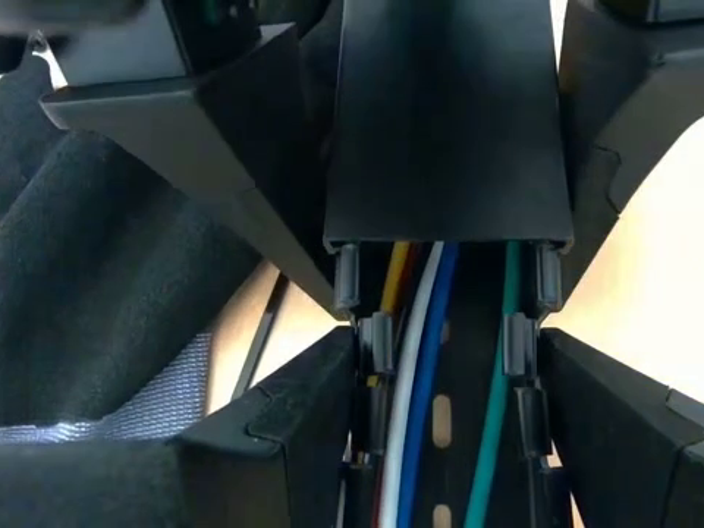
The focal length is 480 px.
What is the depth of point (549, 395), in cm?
9.7
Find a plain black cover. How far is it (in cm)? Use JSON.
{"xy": [445, 132], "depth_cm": 10.1}
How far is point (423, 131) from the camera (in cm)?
10.1
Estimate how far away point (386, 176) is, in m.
0.099
